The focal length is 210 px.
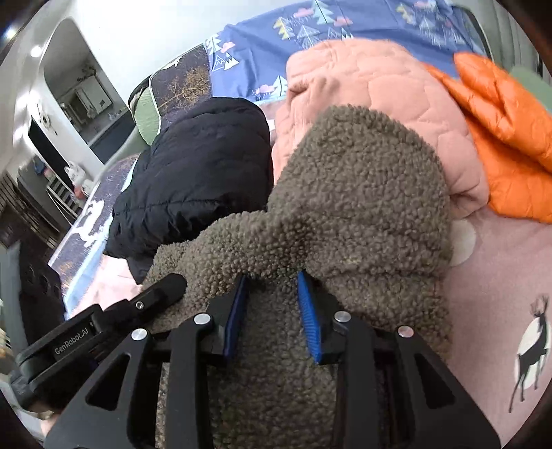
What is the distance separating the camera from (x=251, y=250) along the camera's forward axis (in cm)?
10.6

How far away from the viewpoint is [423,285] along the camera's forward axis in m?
0.092

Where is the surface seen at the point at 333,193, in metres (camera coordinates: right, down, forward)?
(0.031, -0.017, 0.105)

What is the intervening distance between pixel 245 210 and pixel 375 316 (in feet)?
0.611

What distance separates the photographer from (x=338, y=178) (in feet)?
0.355

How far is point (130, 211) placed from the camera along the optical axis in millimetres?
232

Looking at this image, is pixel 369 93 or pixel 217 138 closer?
pixel 369 93

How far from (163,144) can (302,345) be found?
35.7 centimetres

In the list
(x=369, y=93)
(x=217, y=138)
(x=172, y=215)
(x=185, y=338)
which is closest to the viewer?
(x=185, y=338)

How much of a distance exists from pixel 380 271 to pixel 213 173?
209 mm

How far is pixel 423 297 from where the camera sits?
0.089 m

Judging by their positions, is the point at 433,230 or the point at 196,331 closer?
the point at 196,331

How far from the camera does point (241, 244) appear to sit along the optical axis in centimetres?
10.8

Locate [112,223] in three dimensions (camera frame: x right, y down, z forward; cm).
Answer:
(-23.5, -0.5, 24.8)

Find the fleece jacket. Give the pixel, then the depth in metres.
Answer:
(362, 193), 0.106 metres

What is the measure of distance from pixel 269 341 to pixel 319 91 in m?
0.207

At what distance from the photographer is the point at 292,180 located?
0.114 metres

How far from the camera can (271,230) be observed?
10.4 cm
